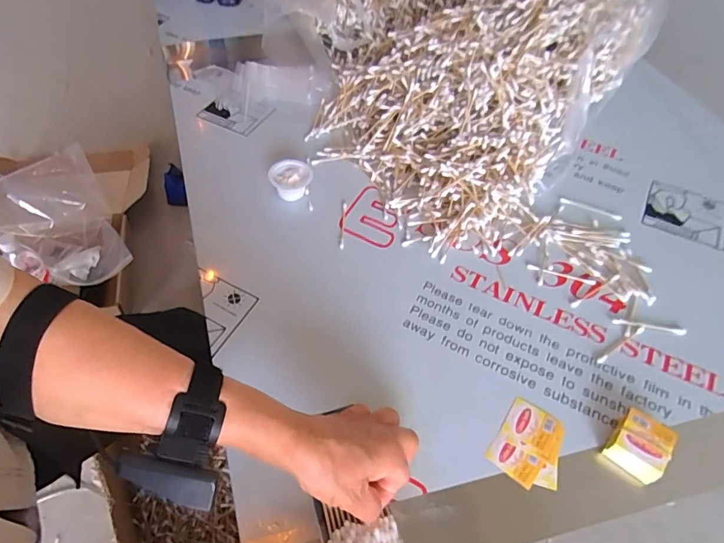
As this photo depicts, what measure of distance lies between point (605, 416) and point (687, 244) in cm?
27.1

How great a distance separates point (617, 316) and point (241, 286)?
0.41 meters

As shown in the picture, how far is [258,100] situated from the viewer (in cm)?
69.3

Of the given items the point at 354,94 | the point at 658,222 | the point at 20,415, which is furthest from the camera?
the point at 354,94

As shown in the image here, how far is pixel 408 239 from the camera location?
55.5cm

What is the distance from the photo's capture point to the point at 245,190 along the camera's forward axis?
585 millimetres

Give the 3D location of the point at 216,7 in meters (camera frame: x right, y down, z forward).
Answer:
(-0.285, -0.505, 0.881)

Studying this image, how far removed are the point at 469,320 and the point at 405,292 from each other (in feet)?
0.24

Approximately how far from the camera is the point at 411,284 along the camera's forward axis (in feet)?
1.70

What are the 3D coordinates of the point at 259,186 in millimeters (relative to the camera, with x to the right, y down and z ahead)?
(-137, -110, 591)

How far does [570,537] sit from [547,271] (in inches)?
21.16

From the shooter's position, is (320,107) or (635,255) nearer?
(635,255)

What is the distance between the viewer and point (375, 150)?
2.029 feet

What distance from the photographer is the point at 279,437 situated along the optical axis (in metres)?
0.30

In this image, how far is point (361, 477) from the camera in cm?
31.8

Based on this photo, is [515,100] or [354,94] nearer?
[515,100]

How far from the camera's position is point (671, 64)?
1028 millimetres

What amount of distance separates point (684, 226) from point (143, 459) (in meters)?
0.65

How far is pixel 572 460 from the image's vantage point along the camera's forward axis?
16.63 inches

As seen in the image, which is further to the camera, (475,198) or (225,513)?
(225,513)

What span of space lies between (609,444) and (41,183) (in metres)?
1.16

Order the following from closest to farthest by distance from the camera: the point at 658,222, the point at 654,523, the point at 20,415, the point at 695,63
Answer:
the point at 20,415, the point at 658,222, the point at 654,523, the point at 695,63

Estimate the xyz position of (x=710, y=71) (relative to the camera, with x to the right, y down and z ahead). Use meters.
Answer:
(0.663, -0.383, 1.009)
